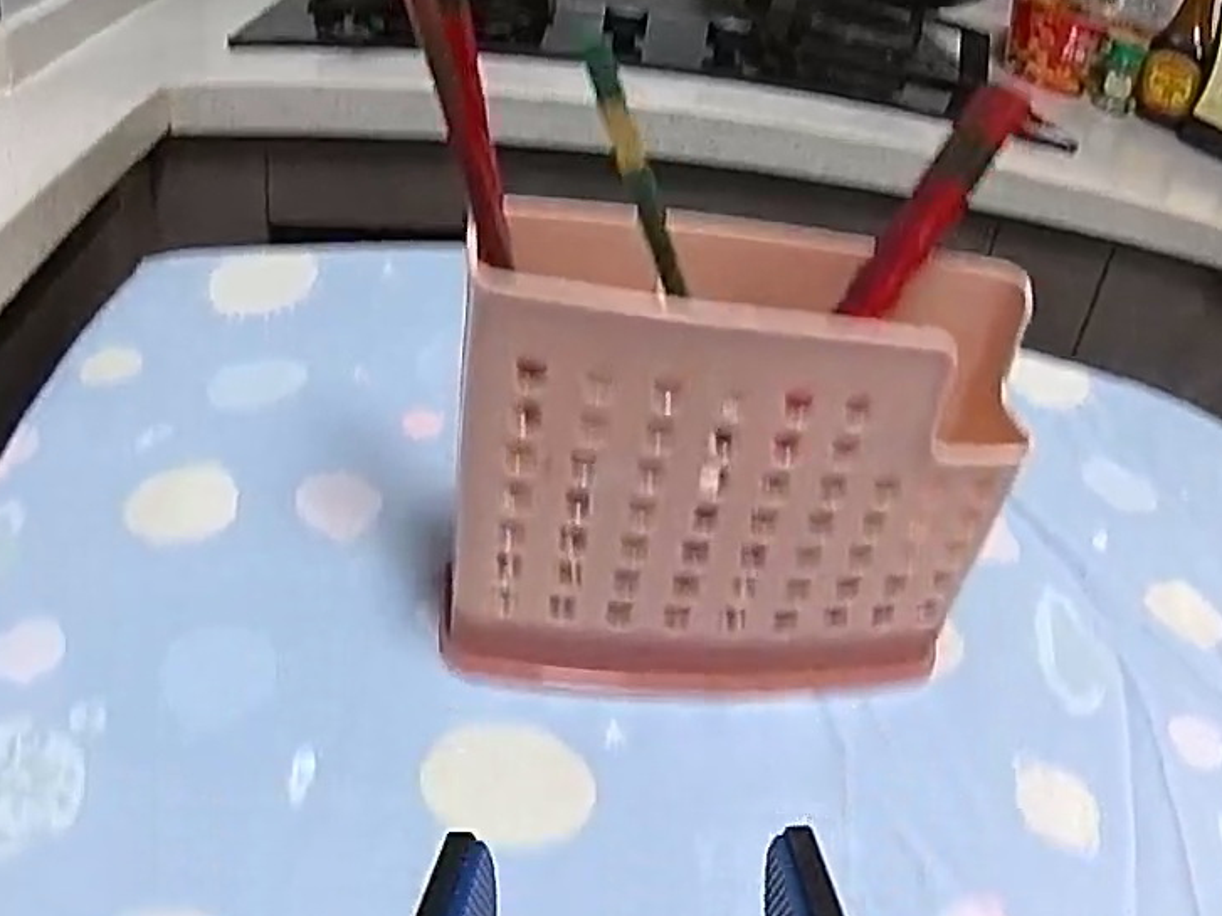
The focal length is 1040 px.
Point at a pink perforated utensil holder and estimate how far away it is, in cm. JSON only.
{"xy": [740, 486], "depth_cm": 30.2}
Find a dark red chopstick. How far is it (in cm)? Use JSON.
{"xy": [1002, 106], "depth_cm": 28.7}
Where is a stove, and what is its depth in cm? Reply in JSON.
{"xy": [787, 37], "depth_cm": 90.7}
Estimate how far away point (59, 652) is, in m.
0.32
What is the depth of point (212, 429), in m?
0.42
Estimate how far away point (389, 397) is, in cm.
45.9
